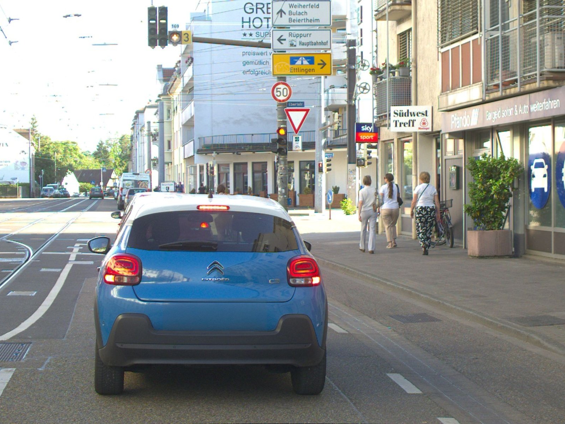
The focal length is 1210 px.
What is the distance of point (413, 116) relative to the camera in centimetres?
2858

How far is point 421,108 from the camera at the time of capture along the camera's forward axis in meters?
28.5

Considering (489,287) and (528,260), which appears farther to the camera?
(528,260)

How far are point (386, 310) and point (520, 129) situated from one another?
872 centimetres

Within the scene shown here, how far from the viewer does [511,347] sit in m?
11.9

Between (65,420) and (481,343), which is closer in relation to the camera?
(65,420)

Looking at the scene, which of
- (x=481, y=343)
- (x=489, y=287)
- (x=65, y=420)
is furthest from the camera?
(x=489, y=287)

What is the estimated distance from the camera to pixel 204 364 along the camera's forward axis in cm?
821

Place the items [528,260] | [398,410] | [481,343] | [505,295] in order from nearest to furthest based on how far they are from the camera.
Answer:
[398,410]
[481,343]
[505,295]
[528,260]

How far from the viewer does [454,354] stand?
11429 millimetres

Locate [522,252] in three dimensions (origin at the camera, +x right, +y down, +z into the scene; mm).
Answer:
(4410, 739, 22252)

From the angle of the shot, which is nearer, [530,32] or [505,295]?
[505,295]

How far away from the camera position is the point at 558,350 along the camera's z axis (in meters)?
11.3

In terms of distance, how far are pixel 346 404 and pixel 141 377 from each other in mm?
1513

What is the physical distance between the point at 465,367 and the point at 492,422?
2.36m

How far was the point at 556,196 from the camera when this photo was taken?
21329mm

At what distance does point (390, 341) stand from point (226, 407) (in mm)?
4374

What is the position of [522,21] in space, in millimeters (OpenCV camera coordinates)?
(4471, -3525, 22530)

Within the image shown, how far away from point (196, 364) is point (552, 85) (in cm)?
1264

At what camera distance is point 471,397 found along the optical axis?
930cm

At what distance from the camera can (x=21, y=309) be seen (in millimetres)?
15197

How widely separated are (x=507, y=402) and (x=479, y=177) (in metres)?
17.0

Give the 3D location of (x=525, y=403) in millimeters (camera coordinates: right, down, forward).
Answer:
(1795, 1402, 8953)
